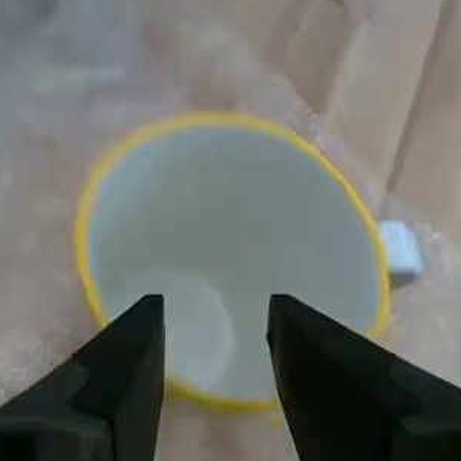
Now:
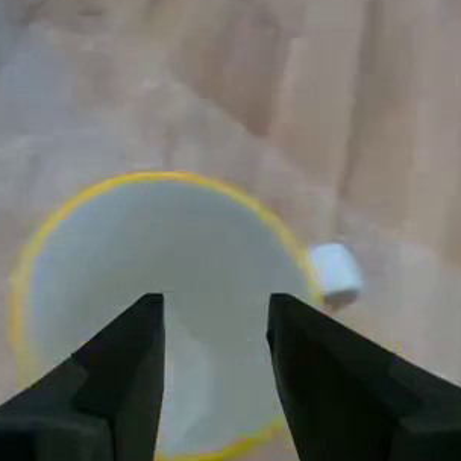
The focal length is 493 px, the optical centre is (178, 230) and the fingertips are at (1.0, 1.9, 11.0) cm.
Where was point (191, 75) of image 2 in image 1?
[256, 40]
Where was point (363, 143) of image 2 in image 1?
[414, 136]
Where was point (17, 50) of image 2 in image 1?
out of view
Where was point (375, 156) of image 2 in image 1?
[427, 156]
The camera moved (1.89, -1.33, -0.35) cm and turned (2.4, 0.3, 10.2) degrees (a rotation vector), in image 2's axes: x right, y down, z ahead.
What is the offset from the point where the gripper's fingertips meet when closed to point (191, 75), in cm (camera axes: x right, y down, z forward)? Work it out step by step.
In image 1: (256, 40)
Lens distortion: small
With the camera's turn undone = (256, 40) rotated by (-2.4, -0.3, -10.2) degrees = (220, 53)
Disparity in x = 220 - 191 = 29 px
Pixels from centre = 220 - 178 = 42 px
Depth = (focal length * move right - pixels from centre * move ahead) / disparity = (493 * 1.89 - 42 * (-0.35)) / 29 = (931.77 - (-14.7)) / 29 = 946.47 / 29 = 32.6 cm
Right of the camera = (x - centre x) * depth / focal length = (191 - 178) * 32.6 / 493 = 0.9 cm
Down from the camera = (y - centre y) * depth / focal length = (75 - 230) * 32.6 / 493 = -10.2 cm
Offset = (right, down, depth) - fingertips = (0.9, -10.2, 32.6) - (1.0, 1.9, 11.0) = (-0.1, -12.1, 21.6) cm
Is that point where the fingertips would close? no
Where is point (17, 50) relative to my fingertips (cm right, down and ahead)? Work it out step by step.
In image 1: out of view, so can't triangulate
Depth: about 30.6 cm
Right of the camera: about -10.1 cm
Down from the camera: about -11.3 cm
Offset = (right, down, depth) - fingertips = (-10.1, -11.3, 30.6) - (1.0, 1.9, 11.0) = (-11.1, -13.2, 19.6) cm
Is that point where the fingertips would close? no
